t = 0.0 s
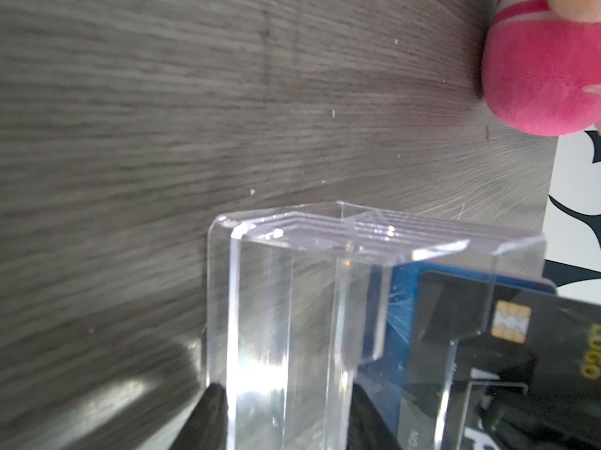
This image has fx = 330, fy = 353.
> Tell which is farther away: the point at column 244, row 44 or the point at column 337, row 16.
The point at column 337, row 16.
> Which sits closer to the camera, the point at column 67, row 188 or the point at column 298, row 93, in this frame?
The point at column 67, row 188.
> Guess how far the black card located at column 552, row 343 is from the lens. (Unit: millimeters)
100 mm.
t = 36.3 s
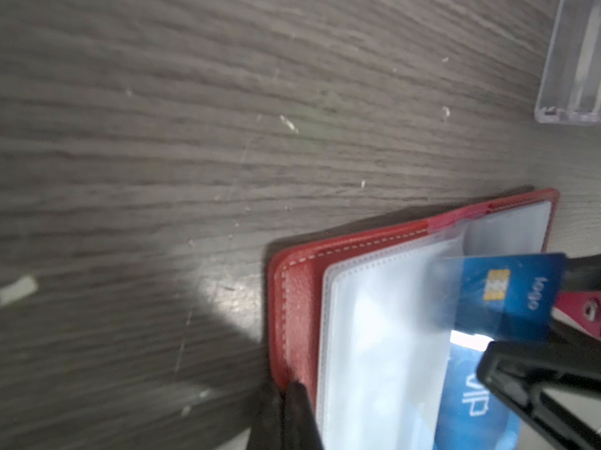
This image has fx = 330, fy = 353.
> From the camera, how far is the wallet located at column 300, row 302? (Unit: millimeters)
90 mm.
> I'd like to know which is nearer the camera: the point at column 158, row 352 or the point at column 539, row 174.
The point at column 158, row 352.
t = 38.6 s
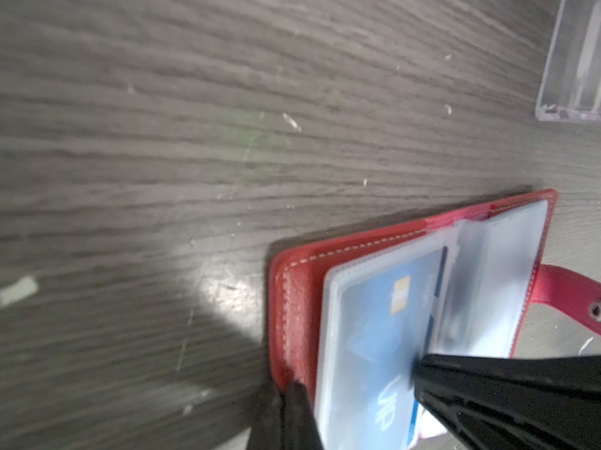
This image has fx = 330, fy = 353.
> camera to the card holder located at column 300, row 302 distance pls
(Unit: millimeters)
87 mm.
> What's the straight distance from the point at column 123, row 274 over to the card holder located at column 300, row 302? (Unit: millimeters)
43 mm.
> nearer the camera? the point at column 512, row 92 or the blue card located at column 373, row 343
The blue card located at column 373, row 343.
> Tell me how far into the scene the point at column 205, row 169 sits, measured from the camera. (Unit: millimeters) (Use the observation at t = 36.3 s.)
68 mm.
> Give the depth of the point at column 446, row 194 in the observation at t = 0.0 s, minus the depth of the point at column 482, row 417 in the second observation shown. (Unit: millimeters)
80 mm.
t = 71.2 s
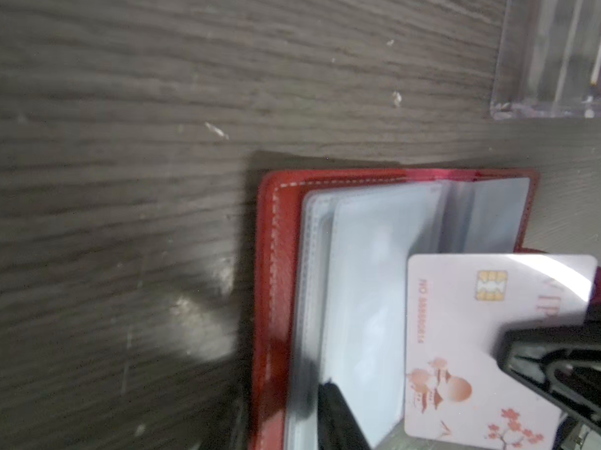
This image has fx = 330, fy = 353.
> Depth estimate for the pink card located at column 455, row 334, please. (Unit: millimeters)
121 mm.
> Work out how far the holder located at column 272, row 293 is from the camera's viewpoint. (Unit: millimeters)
86 mm.
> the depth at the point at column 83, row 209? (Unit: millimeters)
60 mm.
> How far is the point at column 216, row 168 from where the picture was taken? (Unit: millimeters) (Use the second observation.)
70 mm.
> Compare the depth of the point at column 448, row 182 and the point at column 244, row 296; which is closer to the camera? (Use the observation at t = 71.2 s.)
The point at column 244, row 296.
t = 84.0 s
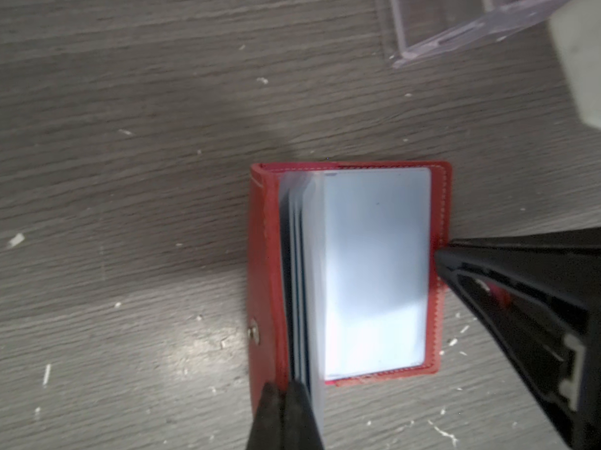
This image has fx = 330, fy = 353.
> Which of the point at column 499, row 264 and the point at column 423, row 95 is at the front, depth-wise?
The point at column 499, row 264.
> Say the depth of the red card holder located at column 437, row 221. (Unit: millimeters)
164 mm.
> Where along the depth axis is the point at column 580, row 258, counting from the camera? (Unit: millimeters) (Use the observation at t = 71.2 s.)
108 mm.
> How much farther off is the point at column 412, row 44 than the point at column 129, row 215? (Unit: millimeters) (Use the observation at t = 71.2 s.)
36 mm.
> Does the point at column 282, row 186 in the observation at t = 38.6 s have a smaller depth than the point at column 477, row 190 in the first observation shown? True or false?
True.
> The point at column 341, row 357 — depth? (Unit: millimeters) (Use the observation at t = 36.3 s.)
103 mm.
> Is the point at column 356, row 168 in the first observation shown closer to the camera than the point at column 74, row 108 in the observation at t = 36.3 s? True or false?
False.
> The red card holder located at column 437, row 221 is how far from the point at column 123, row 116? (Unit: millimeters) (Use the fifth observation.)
147 mm.
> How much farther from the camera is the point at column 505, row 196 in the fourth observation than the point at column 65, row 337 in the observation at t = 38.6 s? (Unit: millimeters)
78 mm.
